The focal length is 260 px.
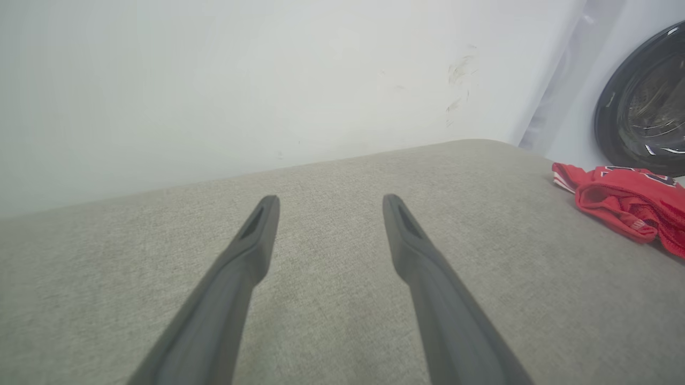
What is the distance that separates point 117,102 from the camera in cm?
34.1

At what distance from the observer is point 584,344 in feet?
0.522

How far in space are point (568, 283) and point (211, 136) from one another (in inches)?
18.72

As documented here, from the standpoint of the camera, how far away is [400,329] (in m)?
0.157

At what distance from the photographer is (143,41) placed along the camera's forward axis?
326 millimetres

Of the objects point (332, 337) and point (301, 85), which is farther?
point (301, 85)

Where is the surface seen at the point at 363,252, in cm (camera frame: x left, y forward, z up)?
(-1.7, 20.9, -5.5)

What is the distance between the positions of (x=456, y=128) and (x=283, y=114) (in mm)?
506

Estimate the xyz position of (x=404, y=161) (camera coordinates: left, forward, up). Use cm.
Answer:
(-9.5, 39.3, 3.3)

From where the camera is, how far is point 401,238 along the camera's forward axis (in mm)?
81

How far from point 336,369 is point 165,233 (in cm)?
16.9

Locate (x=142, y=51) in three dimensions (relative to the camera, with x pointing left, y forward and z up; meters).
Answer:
(0.257, 0.330, 0.170)

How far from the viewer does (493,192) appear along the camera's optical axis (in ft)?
1.045

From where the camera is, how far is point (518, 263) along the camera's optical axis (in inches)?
8.46

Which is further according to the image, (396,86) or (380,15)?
(396,86)

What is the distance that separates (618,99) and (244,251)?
1122 millimetres

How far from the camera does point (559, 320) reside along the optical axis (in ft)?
0.565

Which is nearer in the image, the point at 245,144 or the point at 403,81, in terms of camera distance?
the point at 245,144

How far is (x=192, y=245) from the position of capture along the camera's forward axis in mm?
201

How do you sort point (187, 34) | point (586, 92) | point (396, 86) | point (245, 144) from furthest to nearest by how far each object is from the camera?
point (586, 92)
point (396, 86)
point (245, 144)
point (187, 34)

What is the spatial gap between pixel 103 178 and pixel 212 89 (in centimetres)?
20.4

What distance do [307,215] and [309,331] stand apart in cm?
11.1

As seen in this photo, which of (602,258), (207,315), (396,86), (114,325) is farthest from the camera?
(396,86)
